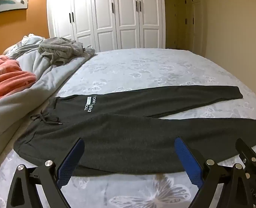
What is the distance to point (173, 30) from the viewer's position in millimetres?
3157

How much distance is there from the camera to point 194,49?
2.575 meters

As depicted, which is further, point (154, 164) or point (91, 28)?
point (91, 28)

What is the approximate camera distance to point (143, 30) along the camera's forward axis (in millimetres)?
1718

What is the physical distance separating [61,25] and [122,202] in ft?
8.512

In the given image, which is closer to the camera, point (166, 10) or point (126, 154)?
point (126, 154)

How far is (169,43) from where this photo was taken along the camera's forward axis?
3.449m

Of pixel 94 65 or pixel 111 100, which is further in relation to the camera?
pixel 94 65

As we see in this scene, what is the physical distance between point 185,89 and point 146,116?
9.19 inches

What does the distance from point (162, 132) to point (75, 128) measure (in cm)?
22.4

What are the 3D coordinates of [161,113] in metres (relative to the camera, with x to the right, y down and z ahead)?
(0.099, 0.027, 0.333)

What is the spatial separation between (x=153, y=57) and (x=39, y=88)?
2.888 feet

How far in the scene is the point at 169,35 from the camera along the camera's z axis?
3.259 m

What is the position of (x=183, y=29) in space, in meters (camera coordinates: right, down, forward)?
(1.786, -2.447, 2.857)

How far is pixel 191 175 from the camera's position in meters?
0.064

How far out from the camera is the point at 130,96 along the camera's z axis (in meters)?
0.430

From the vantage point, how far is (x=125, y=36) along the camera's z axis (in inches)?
70.67

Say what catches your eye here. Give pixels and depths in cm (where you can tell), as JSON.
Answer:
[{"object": "pink blanket", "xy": [2, 78]}, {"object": "butterfly-print sheet", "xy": [148, 66], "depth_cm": 72.3}, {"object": "grey garment", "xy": [62, 50], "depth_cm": 87.6}]
